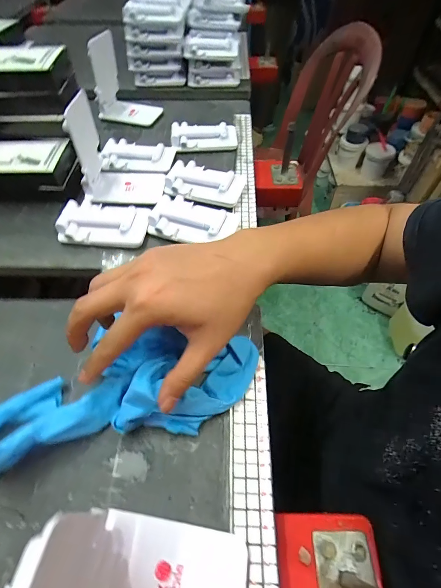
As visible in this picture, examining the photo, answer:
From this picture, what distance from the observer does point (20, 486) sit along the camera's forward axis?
237 millimetres

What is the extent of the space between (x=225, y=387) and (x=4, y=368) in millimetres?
213

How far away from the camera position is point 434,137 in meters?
1.102

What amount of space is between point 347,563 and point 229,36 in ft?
2.960

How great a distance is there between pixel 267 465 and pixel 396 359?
1.123 metres

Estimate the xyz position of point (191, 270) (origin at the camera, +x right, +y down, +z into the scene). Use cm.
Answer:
(-2.2, -1.7, 22.5)

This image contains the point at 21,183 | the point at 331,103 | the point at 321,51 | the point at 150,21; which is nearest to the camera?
the point at 21,183

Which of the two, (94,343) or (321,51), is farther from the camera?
(321,51)

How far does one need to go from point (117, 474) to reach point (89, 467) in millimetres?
24

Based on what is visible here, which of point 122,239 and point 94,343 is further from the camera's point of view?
point 122,239

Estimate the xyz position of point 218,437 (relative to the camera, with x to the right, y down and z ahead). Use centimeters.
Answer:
(-0.2, 12.0, 25.5)

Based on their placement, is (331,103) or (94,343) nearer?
(94,343)

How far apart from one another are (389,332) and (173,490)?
1.193 m

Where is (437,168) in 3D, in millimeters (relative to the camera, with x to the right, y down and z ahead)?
(718, -415, 1007)

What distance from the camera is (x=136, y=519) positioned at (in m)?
0.218

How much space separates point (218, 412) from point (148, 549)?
10.1 cm

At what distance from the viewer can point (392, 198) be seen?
4.005ft

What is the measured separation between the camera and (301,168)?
115.6cm

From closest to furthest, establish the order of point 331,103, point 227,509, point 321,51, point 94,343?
point 227,509 < point 94,343 < point 321,51 < point 331,103

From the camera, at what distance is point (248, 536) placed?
0.712 feet

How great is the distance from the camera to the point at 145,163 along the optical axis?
0.477 metres

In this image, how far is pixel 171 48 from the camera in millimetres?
633

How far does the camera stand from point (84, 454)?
9.78 inches
